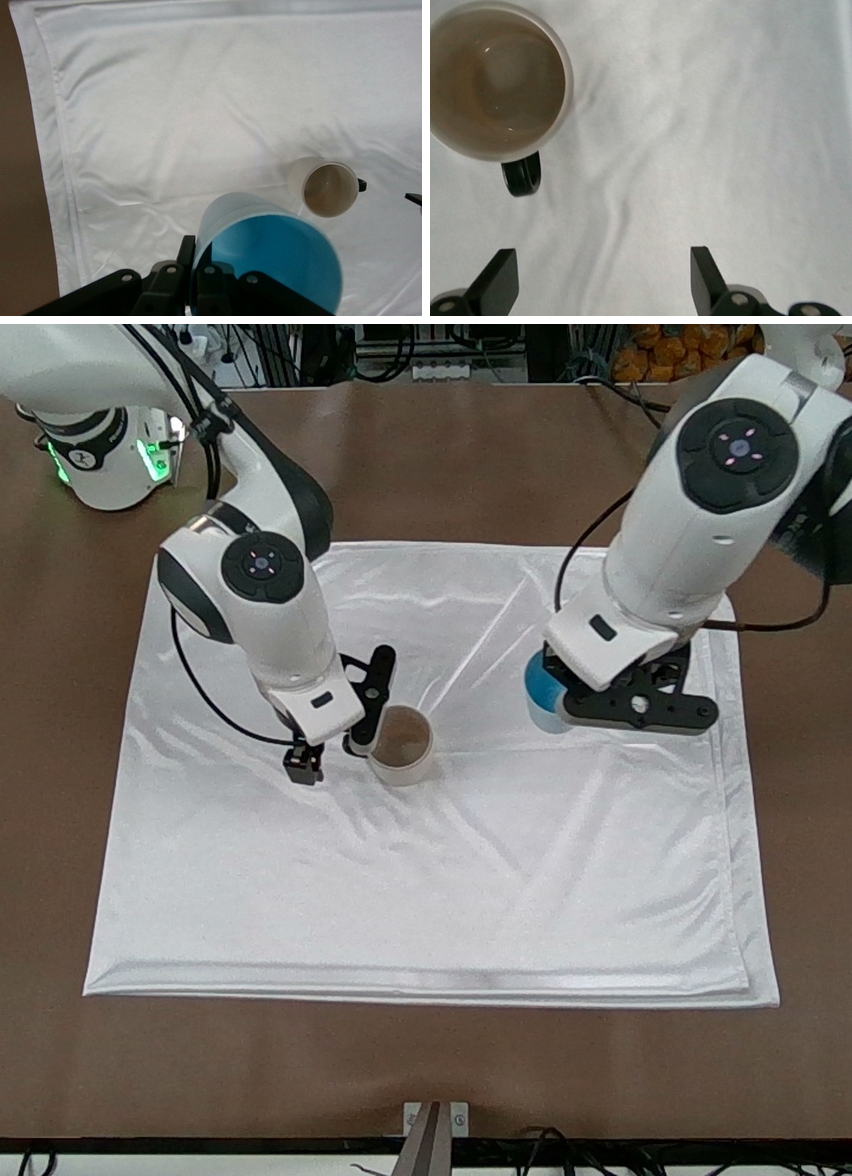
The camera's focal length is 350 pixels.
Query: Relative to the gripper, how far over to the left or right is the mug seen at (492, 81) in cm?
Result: 10 cm to the left.
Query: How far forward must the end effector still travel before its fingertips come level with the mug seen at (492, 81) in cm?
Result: 13 cm.
